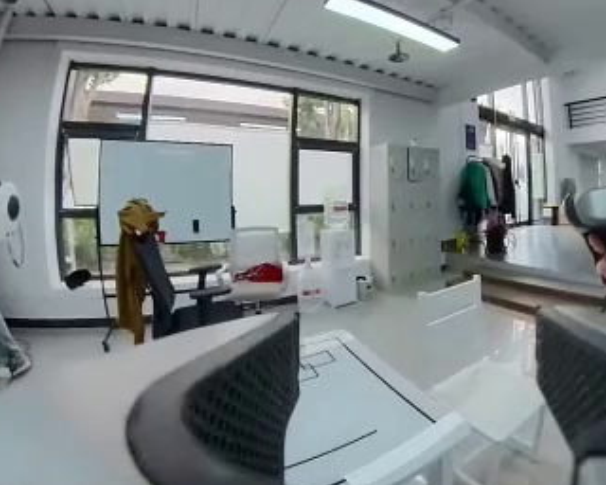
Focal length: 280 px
What distance separates the worktop at (351, 423) from the camera, in feet? Number only.
2.0
What's the straight distance from point (561, 4) over to point (230, 167), in feet? Number only.
11.0
